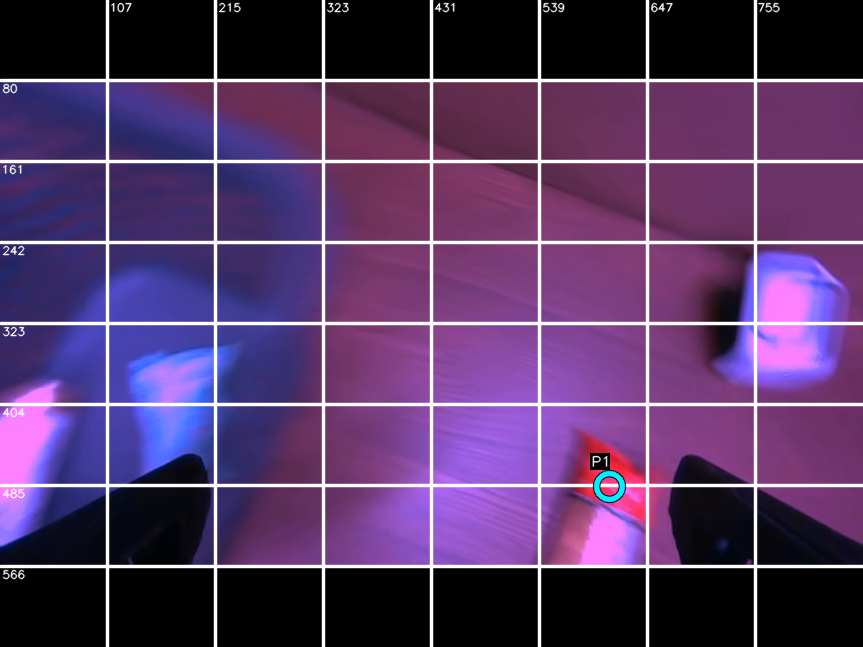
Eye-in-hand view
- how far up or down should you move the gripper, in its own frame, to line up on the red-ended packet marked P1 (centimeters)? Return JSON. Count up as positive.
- {"up_cm": -26.4}
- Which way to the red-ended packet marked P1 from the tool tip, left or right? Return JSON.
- {"result": "right"}
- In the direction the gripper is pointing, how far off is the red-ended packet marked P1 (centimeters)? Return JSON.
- {"result_cm": 24.7}
